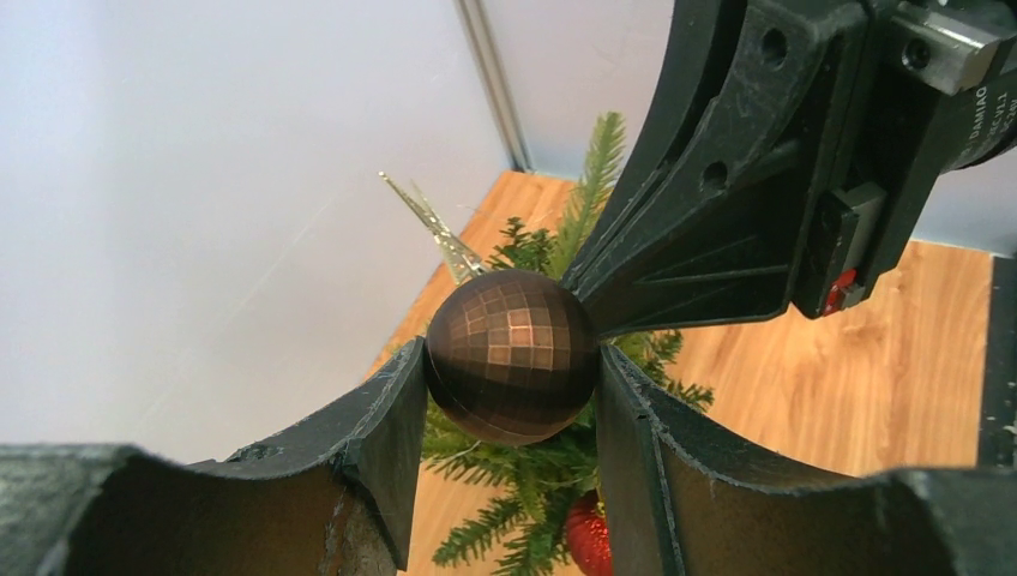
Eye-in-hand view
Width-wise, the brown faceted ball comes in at 4.4 centimeters.
